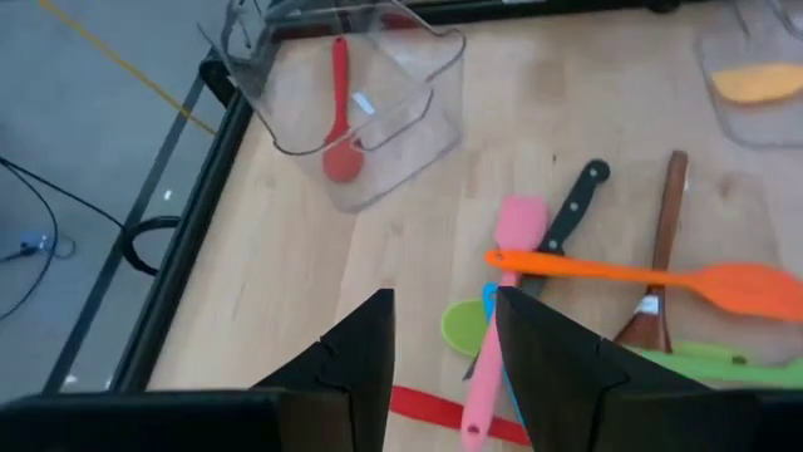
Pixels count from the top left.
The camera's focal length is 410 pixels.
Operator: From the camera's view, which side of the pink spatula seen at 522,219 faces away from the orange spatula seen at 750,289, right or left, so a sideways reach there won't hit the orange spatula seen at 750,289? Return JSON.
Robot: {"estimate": "left"}
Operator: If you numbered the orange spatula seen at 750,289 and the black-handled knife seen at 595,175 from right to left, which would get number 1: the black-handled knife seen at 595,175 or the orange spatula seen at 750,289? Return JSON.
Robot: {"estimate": "the orange spatula"}
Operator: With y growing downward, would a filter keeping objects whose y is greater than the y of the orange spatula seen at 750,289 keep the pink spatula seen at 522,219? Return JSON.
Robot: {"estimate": "no"}
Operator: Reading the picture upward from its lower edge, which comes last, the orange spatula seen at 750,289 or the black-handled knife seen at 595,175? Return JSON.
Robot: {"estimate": "the black-handled knife"}
